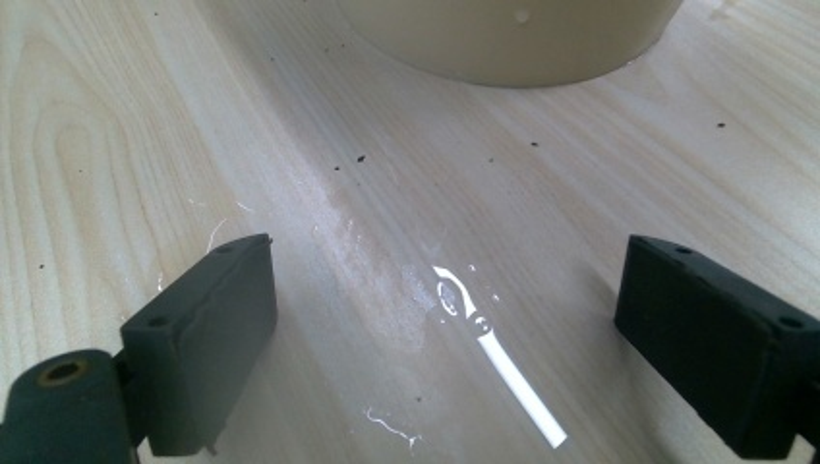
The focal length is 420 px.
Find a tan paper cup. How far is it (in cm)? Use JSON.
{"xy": [494, 43], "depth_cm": 12.4}
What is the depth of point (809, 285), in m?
0.105
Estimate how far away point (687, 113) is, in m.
0.132
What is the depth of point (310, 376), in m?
0.095
